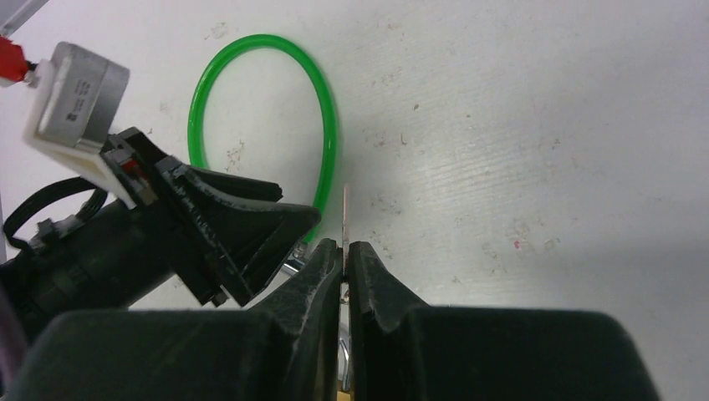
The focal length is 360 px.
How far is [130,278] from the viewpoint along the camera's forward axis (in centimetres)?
19.7

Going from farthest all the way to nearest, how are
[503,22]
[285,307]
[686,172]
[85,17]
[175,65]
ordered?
1. [85,17]
2. [175,65]
3. [503,22]
4. [686,172]
5. [285,307]

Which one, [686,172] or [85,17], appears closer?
[686,172]

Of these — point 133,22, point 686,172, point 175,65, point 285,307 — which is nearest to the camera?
point 285,307

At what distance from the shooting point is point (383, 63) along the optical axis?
30.8 centimetres

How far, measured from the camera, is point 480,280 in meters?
0.272

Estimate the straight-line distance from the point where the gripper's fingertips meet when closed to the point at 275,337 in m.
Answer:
0.108

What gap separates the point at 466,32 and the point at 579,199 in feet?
0.483

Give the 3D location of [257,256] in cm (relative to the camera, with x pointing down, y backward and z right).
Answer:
(3.6, -23.3, -6.0)

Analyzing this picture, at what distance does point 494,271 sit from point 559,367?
255 millimetres

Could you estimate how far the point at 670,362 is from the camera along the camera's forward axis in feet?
0.720

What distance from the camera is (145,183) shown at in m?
0.185

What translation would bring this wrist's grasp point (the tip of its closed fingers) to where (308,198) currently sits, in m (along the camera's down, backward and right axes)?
(-0.020, -0.194, -0.038)

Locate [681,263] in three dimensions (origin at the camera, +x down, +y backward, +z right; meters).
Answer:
(0.039, -0.217, 0.200)

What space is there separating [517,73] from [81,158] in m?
0.271

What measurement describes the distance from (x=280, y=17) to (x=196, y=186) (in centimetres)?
24.2

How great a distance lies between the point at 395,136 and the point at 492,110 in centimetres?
7.8

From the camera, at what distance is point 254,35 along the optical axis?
36.6 cm

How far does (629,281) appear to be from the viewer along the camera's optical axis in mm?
229

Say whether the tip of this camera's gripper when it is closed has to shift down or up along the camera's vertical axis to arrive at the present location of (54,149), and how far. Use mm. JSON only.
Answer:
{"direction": "up", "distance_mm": 40}

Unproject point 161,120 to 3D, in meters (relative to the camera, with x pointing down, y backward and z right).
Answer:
(-0.098, -0.446, -0.235)

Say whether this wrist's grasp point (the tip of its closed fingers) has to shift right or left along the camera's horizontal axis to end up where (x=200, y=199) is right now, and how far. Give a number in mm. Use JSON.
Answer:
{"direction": "left", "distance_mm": 80}

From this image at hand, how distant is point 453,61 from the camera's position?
0.280 meters

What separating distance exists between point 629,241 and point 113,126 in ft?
1.919

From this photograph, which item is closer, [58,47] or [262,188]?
[58,47]

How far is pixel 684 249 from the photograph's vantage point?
0.711 feet

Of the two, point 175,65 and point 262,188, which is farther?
point 175,65
